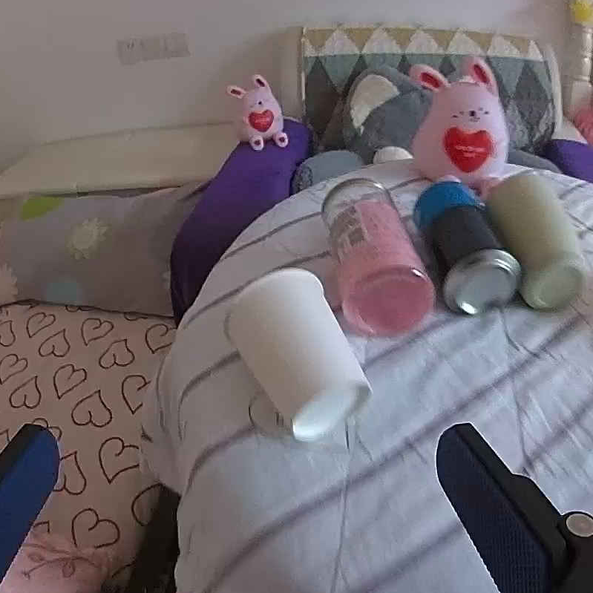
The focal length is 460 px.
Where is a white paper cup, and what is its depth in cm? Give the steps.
Location: (281, 325)
Opposite edges: (255, 280), (346, 419)
Apparent size = sqrt((346 - 255)^2 + (419 - 280)^2) = 166 px
Real size: about 10.2 cm
Depth = focal length * real size / apparent size = 460 * 10.2 / 166 = 28.3 cm
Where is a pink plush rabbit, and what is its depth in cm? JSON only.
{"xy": [260, 121], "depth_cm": 96.5}
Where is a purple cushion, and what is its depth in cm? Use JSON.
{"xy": [252, 181], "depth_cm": 86.6}
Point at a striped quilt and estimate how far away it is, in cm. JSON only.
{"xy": [330, 576], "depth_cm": 20.6}
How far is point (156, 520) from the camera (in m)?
0.701
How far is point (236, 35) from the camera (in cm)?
123.6
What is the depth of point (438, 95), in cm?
44.4
